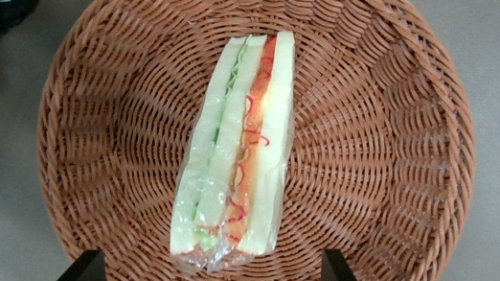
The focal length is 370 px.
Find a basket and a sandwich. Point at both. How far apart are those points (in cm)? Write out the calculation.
Basket: at (384, 142), depth ≈ 27.4 cm
Sandwich: at (235, 157), depth ≈ 19.6 cm
Difference in the image plane ≈ 10.5 cm
Depth difference = 27.4 - 19.6 = 7.8 cm
Distance = sqrt(difference in the image plane^2 + depth difference^2) = sqrt(10.5^2 + 7.8^2) = 13.1 cm
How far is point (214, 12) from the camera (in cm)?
27.0
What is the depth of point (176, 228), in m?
0.180
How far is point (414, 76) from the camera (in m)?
0.231
